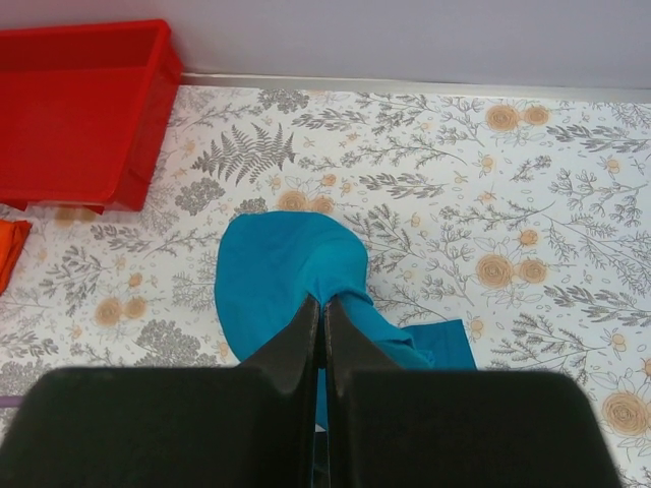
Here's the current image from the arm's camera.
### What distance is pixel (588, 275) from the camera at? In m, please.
0.429 metres

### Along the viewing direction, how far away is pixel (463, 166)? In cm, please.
49.6 centimetres

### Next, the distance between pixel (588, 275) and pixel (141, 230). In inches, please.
22.2 inches

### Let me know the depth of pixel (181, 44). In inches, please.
23.8 inches

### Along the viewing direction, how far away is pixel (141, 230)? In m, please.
0.564 metres

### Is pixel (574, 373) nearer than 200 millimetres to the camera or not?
No

